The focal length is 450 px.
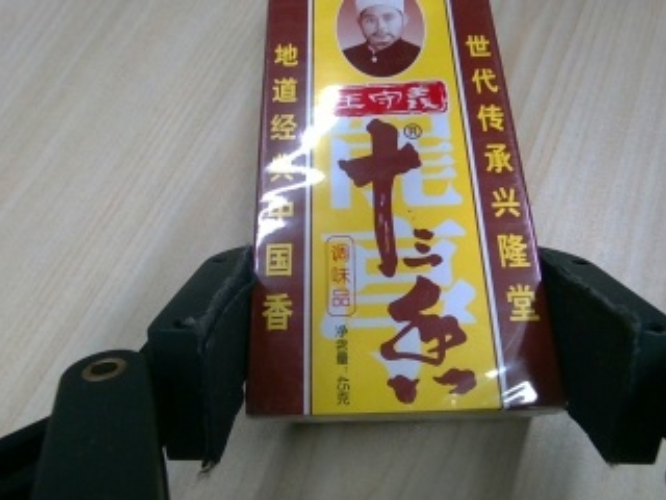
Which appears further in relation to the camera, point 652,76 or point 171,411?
point 652,76

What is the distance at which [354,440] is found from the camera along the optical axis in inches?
4.02

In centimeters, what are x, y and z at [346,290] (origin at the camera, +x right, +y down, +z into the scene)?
(0.2, 0.7, 8.0)

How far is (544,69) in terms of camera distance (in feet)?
0.442

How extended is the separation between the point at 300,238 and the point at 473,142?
39 mm

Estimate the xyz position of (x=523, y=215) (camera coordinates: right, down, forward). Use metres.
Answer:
(0.035, -0.006, 0.082)

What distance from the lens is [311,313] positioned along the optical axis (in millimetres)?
79

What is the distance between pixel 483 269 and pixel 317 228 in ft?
0.105

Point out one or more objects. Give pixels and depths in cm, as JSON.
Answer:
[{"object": "yellow-and-maroon spice box", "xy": [396, 209], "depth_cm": 8.5}]

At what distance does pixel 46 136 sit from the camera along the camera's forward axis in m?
0.139

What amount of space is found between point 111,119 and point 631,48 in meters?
0.162

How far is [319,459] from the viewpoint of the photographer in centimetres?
10.1

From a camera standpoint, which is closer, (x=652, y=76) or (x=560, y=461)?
(x=560, y=461)

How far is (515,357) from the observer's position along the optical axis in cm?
7.3

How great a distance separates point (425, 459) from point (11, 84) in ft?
0.542

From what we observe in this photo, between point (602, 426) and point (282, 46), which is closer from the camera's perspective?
point (602, 426)

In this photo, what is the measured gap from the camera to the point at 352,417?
0.257 feet

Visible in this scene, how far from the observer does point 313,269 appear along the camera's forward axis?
0.082m
